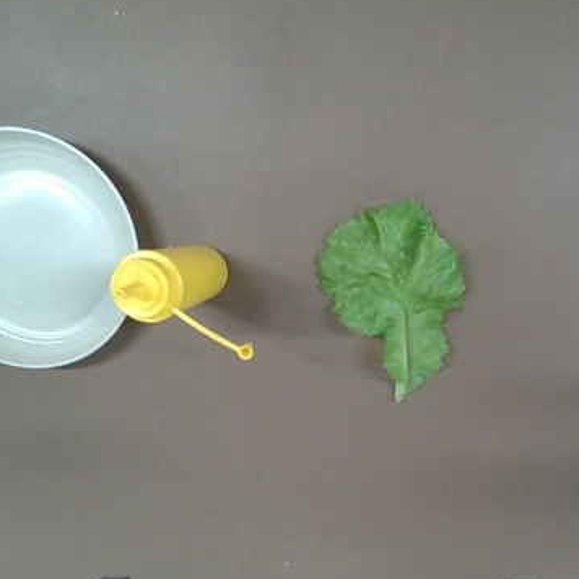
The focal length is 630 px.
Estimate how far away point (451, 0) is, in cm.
49.4
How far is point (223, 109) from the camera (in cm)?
51.7
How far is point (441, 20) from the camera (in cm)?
49.8
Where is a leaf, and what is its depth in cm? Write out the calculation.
Pixel: (387, 269)
Edges: (352, 218), (445, 353)
Apparent size = sqrt((445 - 352)^2 + (353 - 218)^2) = 164 px
Physical size: about 14.0 cm
Depth = focal length * physical size / apparent size = 630 * 14.0 / 164 = 53.8 cm
